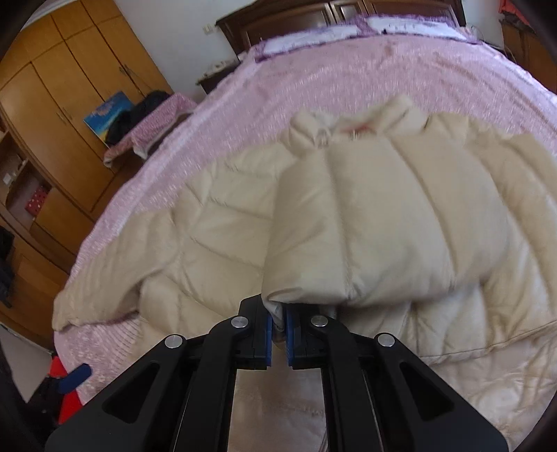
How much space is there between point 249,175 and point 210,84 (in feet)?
5.746

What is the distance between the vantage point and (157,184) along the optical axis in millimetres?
415

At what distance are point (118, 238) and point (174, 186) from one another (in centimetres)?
13.7

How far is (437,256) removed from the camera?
7.4cm

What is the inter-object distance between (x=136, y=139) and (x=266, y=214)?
1367 millimetres

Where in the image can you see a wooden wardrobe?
(70, 87)

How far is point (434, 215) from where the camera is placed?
0.278 feet

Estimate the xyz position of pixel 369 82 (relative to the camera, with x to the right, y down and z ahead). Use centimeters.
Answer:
(19.9, -31.2, 35.3)

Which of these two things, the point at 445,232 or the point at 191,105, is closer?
the point at 445,232

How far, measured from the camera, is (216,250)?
196mm

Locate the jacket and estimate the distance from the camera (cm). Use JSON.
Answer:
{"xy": [195, 244], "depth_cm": 20.9}

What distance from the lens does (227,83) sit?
872 mm

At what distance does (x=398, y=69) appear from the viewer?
361mm

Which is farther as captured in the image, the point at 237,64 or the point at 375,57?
the point at 237,64

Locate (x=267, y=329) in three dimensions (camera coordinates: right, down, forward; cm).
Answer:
(-0.3, 3.9, 7.6)

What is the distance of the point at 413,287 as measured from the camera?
0.074m

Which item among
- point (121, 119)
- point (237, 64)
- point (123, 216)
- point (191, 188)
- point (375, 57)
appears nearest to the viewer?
point (191, 188)

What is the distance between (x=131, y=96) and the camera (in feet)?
4.612

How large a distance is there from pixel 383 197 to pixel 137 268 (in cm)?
24.6
